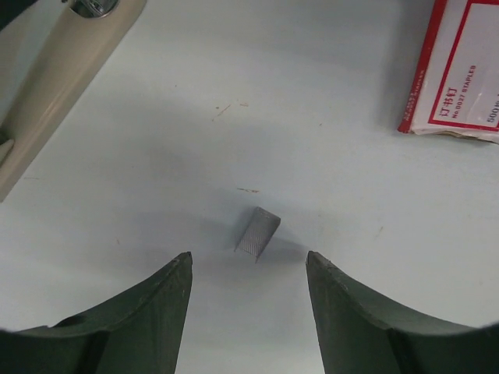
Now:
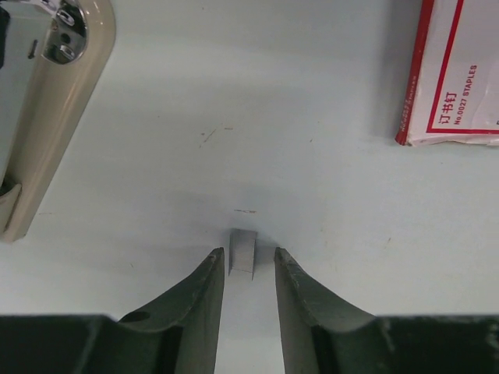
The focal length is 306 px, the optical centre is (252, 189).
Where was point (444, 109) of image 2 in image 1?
[445, 102]
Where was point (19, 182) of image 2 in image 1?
[13, 138]
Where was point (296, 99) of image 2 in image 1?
[312, 83]
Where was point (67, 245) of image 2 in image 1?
[49, 216]
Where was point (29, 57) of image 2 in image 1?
[62, 1]
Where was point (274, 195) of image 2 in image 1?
[278, 175]
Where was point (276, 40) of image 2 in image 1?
[302, 25]
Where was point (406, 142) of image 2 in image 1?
[409, 130]
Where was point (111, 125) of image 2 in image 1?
[124, 89]
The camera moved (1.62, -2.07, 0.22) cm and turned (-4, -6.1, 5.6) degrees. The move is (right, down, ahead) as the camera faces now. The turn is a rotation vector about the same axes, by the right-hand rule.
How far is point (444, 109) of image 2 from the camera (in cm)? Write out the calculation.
In image 1: (445, 102)
Lens distortion: small
Without the rotation = (445, 102) rotated by (4, 6.1, -5.6) degrees = (488, 48)
Shift in y = 48 - 109 = -61 px
Pixels from centre = 48 - 189 = -141 px
Depth = (focal length · move down - pixels from centre · move ahead) / shift = (306 · (-2.07) - (-141) · 0.22) / (-61) = (-633.42 - (-31.02)) / (-61) = -602.4 / (-61) = 9.9 cm
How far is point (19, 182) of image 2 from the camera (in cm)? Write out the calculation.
In image 1: (13, 138)
Lens distortion: small
Without the rotation = (13, 138) rotated by (4, 6.1, -5.6) degrees = (55, 141)
Shift in y = 141 - 182 = -41 px
Pixels from centre = 141 - 189 = -48 px
Depth = (focal length · move down - pixels from centre · move ahead) / shift = (306 · (-2.07) - (-48) · 0.22) / (-41) = (-633.42 - (-10.56)) / (-41) = -622.86 / (-41) = 15.2 cm
